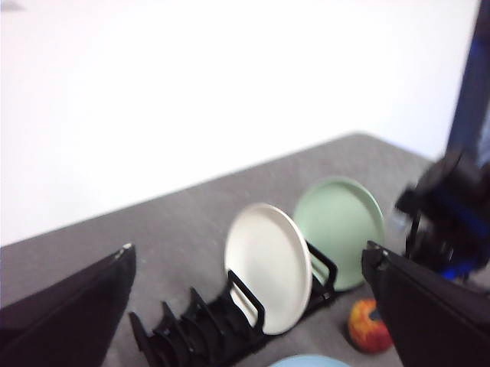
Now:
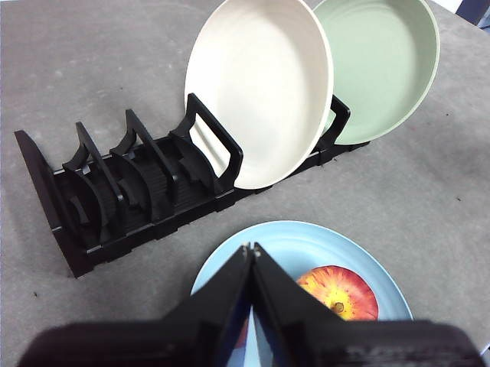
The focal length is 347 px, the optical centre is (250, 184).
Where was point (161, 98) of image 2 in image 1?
[211, 268]
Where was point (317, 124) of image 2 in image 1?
[306, 287]
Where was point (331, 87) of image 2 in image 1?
[309, 265]
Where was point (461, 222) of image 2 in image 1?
hidden
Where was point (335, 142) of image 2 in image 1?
[334, 290]
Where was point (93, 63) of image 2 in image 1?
[164, 249]
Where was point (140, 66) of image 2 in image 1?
[195, 246]
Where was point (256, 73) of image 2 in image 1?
[268, 253]
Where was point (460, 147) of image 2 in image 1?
hidden
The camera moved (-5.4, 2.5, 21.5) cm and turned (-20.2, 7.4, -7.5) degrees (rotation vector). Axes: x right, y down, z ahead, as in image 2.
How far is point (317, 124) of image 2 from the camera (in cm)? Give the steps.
Same point in image 1: (306, 287)
Lens distortion: small
Without the rotation = (306, 287) rotated by (20.2, -7.4, 7.5) degrees = (254, 165)
Disparity in x = 254 − 317 = -63 px
Pixels from centre = 254 − 250 = 4 px
Depth = (focal length × move right − pixels from centre × move ahead) / disparity = (347 × (-5.4) − 4 × 21.5) / (-63) = (-1873.8 − 86) / (-63) = -1959.8 / (-63) = 31.1 cm
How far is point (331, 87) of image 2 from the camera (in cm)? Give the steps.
Same point in image 1: (309, 265)
Lens distortion: small
Without the rotation = (309, 265) rotated by (20.2, -7.4, 7.5) degrees = (260, 145)
Disparity in x = 260 − 331 = -71 px
Pixels from centre = 260 − 250 = 10 px
Depth = (focal length × move right − pixels from centre × move ahead) / disparity = (347 × (-5.4) − 10 × 21.5) / (-71) = (-1873.8 − 215) / (-71) = -2088.8 / (-71) = 29.4 cm
